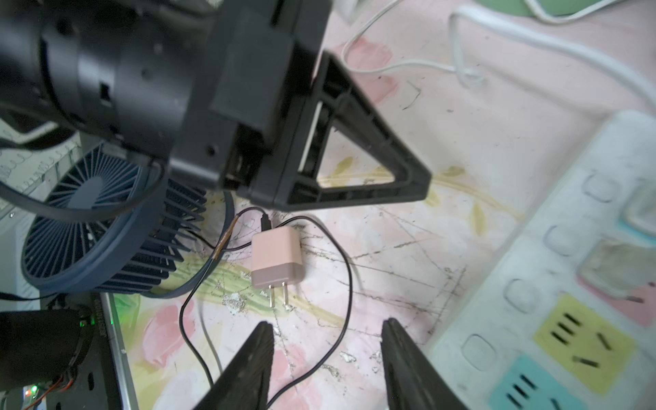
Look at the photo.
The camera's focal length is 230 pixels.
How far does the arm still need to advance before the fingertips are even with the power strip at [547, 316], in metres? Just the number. 0.04
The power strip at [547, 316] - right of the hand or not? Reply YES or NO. YES
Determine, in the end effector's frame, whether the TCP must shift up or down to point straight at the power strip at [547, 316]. down
